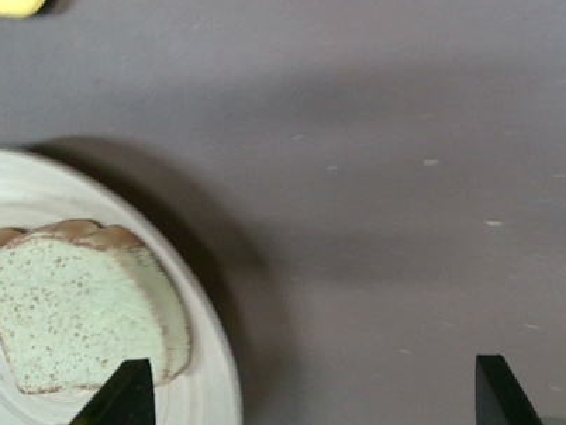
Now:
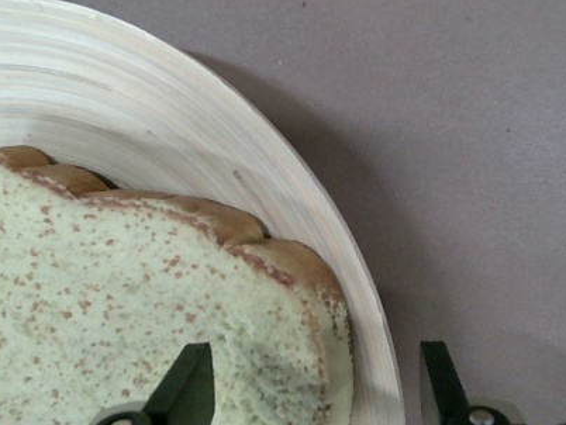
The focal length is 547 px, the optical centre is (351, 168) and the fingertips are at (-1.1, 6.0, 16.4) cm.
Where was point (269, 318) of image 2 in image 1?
[107, 270]
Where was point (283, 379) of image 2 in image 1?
[128, 297]
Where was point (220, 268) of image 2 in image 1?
[76, 255]
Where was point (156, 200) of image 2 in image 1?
[39, 232]
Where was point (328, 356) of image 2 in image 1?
[140, 277]
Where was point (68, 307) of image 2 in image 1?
[30, 303]
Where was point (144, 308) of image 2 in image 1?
[60, 289]
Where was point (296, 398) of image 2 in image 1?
[137, 308]
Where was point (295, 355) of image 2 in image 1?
[125, 283]
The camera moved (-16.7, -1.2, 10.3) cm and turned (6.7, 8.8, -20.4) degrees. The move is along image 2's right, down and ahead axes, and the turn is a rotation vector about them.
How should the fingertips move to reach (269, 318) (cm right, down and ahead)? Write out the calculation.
Match in image 1: (107, 270)
Lens distortion: small
Without the rotation = (107, 270) rotated by (-6.7, -8.8, 20.4) degrees = (-42, 230)
Disparity in x = -42 - 269 = -311 px
Pixels from centre = -42 - 351 = -393 px
Depth = (focal length * move right - pixels from centre * move ahead) / disparity = (547 * (-16.7) - (-393) * 10.3) / (-311) = (-9134.9 - (-4047.9)) / (-311) = -5087 / (-311) = 16.4 cm
Right of the camera = (x - centre x) * depth / focal length = (269 - 351) * 16.4 / 547 = -2.5 cm
Down from the camera = (y - centre y) * depth / focal length = (318 - 168) * 16.4 / 547 = 4.5 cm
Offset = (right, down, depth) - fingertips = (-2.5, 4.5, 16.4) - (-1.1, 6.0, 16.4) = (-1.4, -1.5, 0.0) cm
If I closed now, would that point be between the fingertips? maybe
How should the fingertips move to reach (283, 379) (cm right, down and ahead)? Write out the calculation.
Match in image 1: (128, 297)
Lens distortion: small
Without the rotation = (128, 297) rotated by (-6.7, -8.8, 20.4) degrees = (-32, 267)
Disparity in x = -32 - 283 = -315 px
Pixels from centre = -32 - 351 = -383 px
Depth = (focal length * move right - pixels from centre * move ahead) / disparity = (547 * (-16.7) - (-383) * 10.3) / (-315) = (-9134.9 - (-3944.9)) / (-315) = -5190 / (-315) = 16.5 cm
Right of the camera = (x - centre x) * depth / focal length = (283 - 351) * 16.5 / 547 = -2.1 cm
Down from the camera = (y - centre y) * depth / focal length = (379 - 168) * 16.5 / 547 = 6.4 cm
Offset = (right, down, depth) - fingertips = (-2.1, 6.4, 16.5) - (-1.1, 6.0, 16.4) = (-1.0, 0.4, 0.1) cm
If I closed now, would that point be between the fingertips? yes
